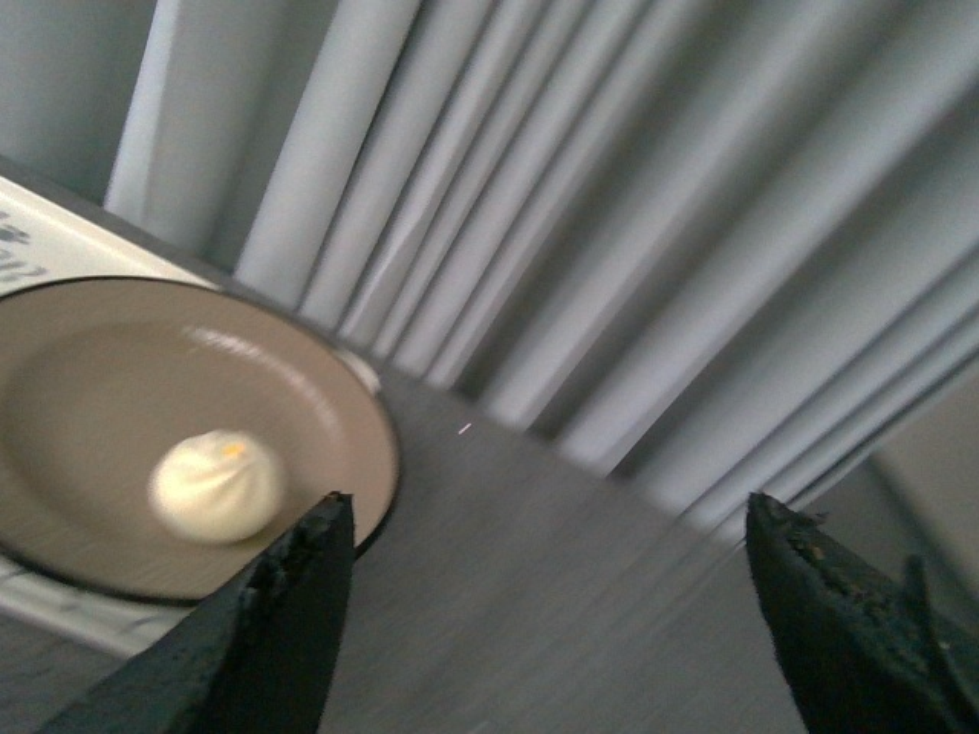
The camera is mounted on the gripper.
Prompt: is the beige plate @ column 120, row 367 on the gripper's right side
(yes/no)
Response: no

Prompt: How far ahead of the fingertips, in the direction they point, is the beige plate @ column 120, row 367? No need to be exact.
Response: The beige plate @ column 120, row 367 lies ahead of the gripper tips, along the gripper axis, by 23cm.

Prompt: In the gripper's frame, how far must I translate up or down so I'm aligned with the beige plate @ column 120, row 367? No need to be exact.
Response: In gripper coordinates, the vertical correction needed to align with the beige plate @ column 120, row 367 is 10cm down.

